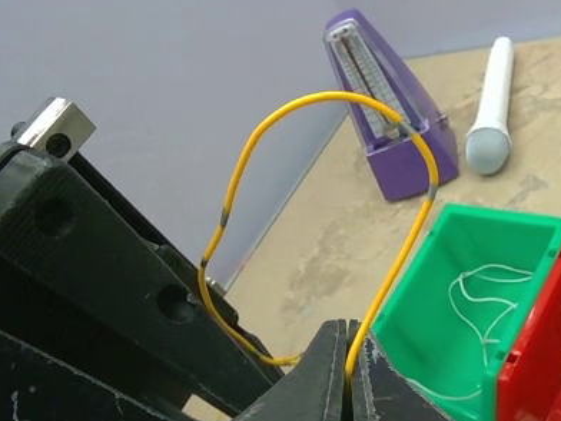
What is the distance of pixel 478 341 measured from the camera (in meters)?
0.46

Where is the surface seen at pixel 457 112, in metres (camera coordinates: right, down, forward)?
(0.226, -0.125, 0.710)

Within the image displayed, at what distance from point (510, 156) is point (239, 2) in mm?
440

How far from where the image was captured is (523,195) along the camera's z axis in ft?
1.80

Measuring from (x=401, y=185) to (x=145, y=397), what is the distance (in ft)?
1.77

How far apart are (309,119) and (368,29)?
0.33 metres

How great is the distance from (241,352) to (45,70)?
61.4cm

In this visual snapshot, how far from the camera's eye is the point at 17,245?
0.378ft

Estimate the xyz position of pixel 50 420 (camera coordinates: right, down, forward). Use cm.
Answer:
(-4.8, 4.4, 12.0)

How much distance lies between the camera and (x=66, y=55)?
0.68 meters

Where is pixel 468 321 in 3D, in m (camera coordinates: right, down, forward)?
(0.168, 0.098, 0.480)

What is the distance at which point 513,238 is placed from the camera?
0.45 m

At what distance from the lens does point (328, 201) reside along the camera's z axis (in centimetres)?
74.8

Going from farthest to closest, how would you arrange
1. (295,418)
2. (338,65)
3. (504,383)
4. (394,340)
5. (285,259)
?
(285,259) → (338,65) → (394,340) → (504,383) → (295,418)

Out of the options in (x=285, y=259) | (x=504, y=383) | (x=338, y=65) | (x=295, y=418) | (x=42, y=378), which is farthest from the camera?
(x=285, y=259)

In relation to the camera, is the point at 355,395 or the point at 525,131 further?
the point at 525,131

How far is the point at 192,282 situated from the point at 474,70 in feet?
2.26

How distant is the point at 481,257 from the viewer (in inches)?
19.25

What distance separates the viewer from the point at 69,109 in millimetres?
136

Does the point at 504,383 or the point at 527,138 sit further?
the point at 527,138

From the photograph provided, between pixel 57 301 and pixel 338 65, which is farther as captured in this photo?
pixel 338 65

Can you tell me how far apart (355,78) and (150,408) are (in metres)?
0.51

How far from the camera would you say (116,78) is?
71.7 centimetres
